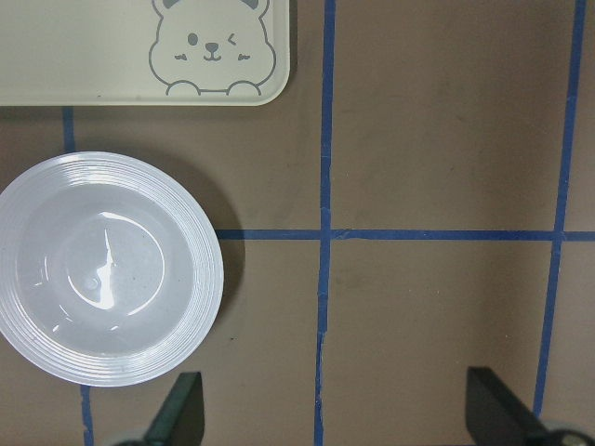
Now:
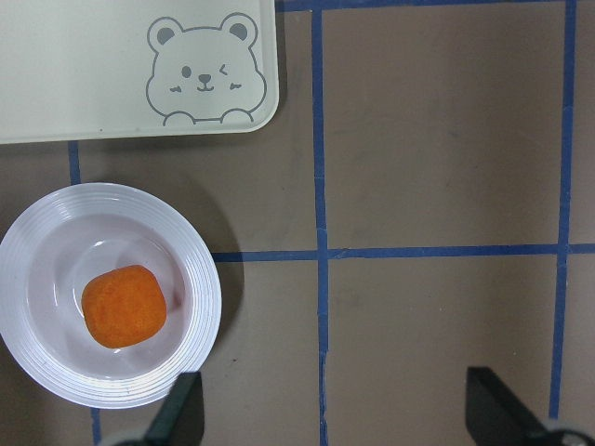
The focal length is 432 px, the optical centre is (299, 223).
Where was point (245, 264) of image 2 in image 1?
[247, 242]
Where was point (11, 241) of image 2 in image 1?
[0, 210]
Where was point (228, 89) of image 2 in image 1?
[236, 60]
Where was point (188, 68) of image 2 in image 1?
[194, 35]
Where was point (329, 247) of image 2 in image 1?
[332, 227]
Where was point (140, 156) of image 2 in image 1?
[141, 126]
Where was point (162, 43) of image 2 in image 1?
[167, 6]
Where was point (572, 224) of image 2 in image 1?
[568, 212]
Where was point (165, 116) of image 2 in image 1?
[168, 85]
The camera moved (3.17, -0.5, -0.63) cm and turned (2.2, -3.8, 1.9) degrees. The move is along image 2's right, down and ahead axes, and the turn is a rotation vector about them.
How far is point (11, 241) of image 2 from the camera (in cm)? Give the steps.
Same point in image 1: (0, 210)
Lens distortion: small
Without the rotation = (0, 210) rotated by (-2.2, 3.8, -1.9) degrees = (41, 236)
Shift in x = 41 - 11 = 30 px
Pixels from centre = 41 - 299 = -258 px
Depth = (focal length * move right - pixels from centre * move ahead) / shift = (432 * 3.17 - (-258) * (-0.63)) / 30 = (1369.44 - 162.54) / 30 = 1206.9 / 30 = 40.2 cm
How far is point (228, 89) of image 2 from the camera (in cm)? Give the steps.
Same point in image 1: (236, 60)
Lens distortion: small
Without the rotation = (236, 60) rotated by (-2.2, 3.8, -1.9) degrees = (261, 82)
Shift in x = 261 - 228 = 33 px
Pixels from centre = 261 - 299 = -38 px
Depth = (focal length * move right - pixels from centre * move ahead) / shift = (432 * 3.17 - (-38) * (-0.63)) / 33 = (1369.44 - 23.94) / 33 = 1345.5 / 33 = 40.8 cm
